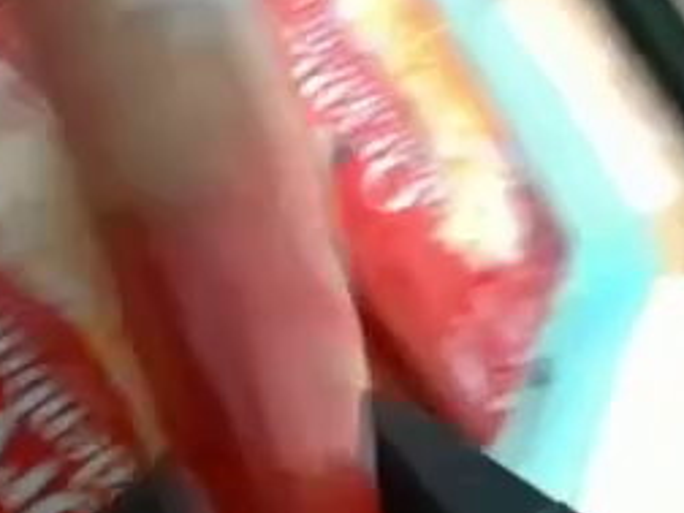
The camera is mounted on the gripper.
the depth at the surface at (x=633, y=77)?

0.538 meters

Depth check: is the surface at (x=280, y=199) in front of the surface at (x=552, y=158) from the camera's point of view?

Yep

Is the surface at (x=603, y=275) nearer the camera than the surface at (x=679, y=112), or is it the reverse?

The surface at (x=603, y=275)

For this image, determine the depth of the surface at (x=327, y=362).

0.083 meters

Say the depth of the surface at (x=196, y=289).

0.079 meters

how far is the surface at (x=633, y=77) from the surface at (x=679, y=112) in real life

0.049 meters

